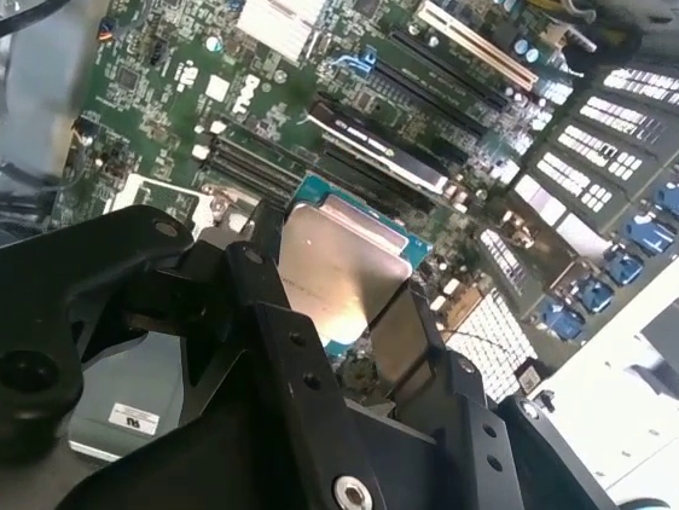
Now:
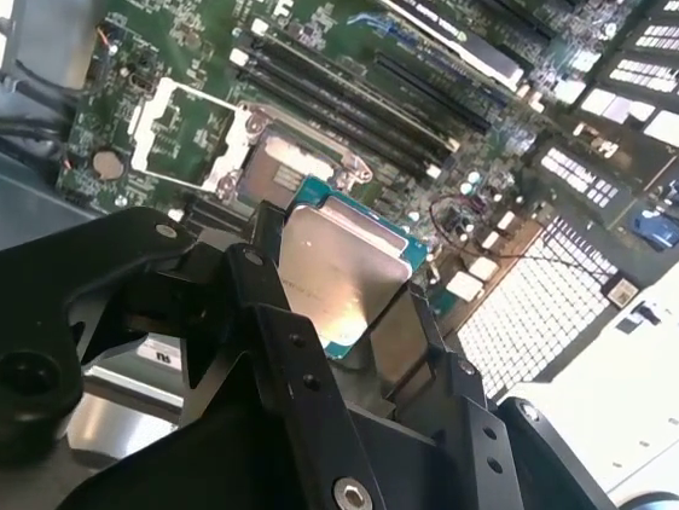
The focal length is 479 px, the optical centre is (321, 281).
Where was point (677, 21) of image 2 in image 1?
[588, 128]
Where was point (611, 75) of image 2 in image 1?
[538, 165]
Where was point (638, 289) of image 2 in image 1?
[540, 378]
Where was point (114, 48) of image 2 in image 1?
[89, 140]
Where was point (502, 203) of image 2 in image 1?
[448, 270]
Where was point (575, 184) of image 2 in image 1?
[503, 266]
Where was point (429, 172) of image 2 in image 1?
hidden
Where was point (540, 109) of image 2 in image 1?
[464, 209]
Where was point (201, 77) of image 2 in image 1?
[168, 164]
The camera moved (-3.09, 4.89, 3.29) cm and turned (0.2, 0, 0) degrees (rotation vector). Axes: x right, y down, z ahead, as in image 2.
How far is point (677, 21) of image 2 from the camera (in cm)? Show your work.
Same point in image 1: (588, 128)
Lens distortion: small
Corrected for the turn = (588, 128) rotated by (-0.2, 0, 0) degrees = (588, 130)
Parallax in y = 130 − 21 = 109 px
Pixels from centre = 130 − 281 = -151 px
Depth = (focal length × move down − pixels from centre × move ahead) ÷ parallax = (479 × 4.89 − (-151) × 3.29) ÷ 109 = (2342.31 − (-496.79)) ÷ 109 = 2839.1 ÷ 109 = 26.0 cm
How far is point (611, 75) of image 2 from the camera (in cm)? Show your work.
Same point in image 1: (538, 165)
Lens distortion: small
Corrected for the turn = (538, 165) rotated by (-0.2, 0, 0) degrees = (538, 167)
Parallax in y = 167 − 75 = 92 px
Pixels from centre = 167 − 281 = -114 px
Depth = (focal length × move down − pixels from centre × move ahead) ÷ parallax = (479 × 4.89 − (-114) × 3.29) ÷ 92 = (2342.31 − (-375.06)) ÷ 92 = 2717.37 ÷ 92 = 29.5 cm
